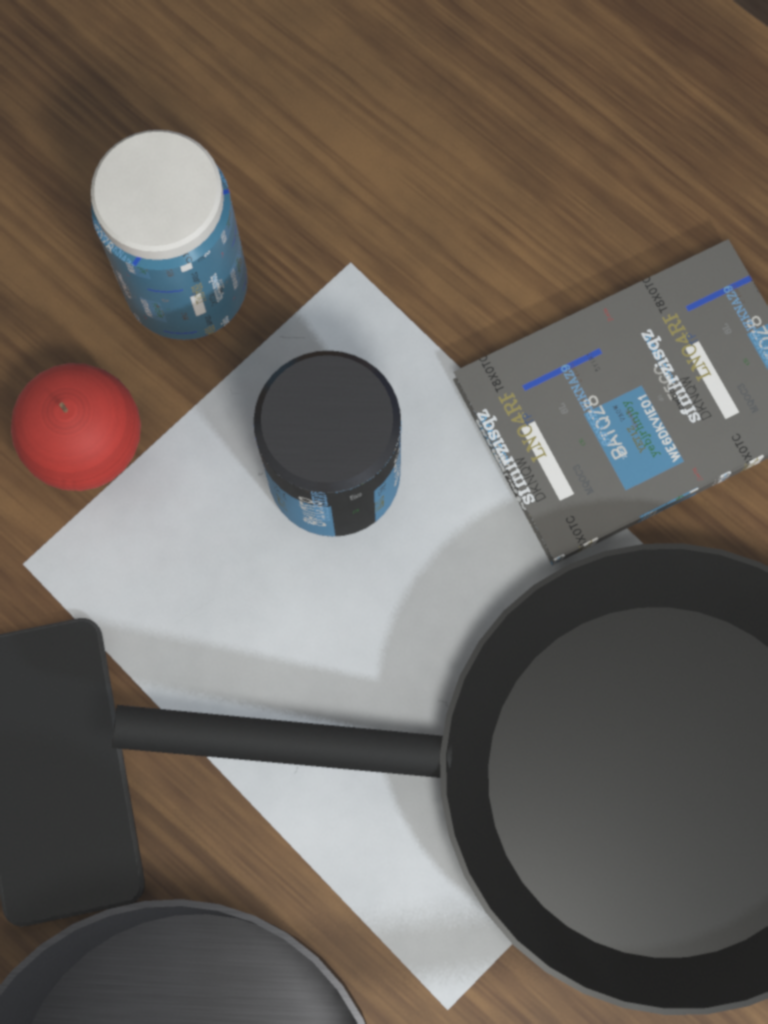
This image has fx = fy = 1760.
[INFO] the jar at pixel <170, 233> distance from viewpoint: 872 millimeters.
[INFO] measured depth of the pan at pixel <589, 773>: 940 millimeters.
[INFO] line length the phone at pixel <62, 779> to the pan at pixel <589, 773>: 281 millimeters.
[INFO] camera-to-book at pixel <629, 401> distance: 976 millimeters.
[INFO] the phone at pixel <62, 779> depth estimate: 936 millimeters.
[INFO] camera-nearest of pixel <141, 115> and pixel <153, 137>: Pixel <153, 137>.
